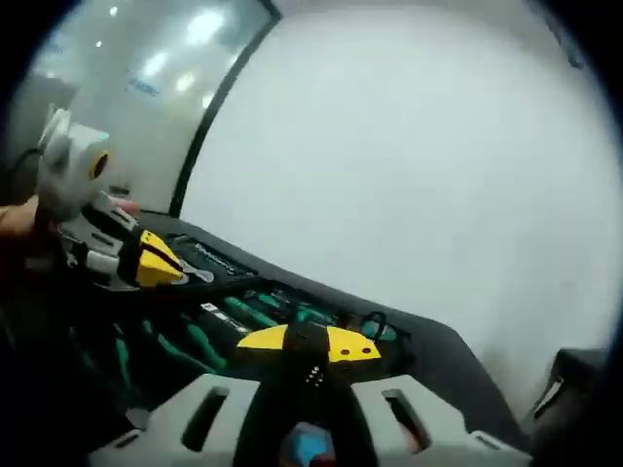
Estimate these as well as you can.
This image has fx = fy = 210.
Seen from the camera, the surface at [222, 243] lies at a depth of 26.8 in.
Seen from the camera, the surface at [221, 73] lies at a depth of 31.9 in.
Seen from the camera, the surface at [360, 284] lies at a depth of 22.1 in.
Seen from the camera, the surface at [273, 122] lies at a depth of 28.4 in.
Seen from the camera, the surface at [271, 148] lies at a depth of 28.0 in.
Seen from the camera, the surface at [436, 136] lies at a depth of 19.3 in.
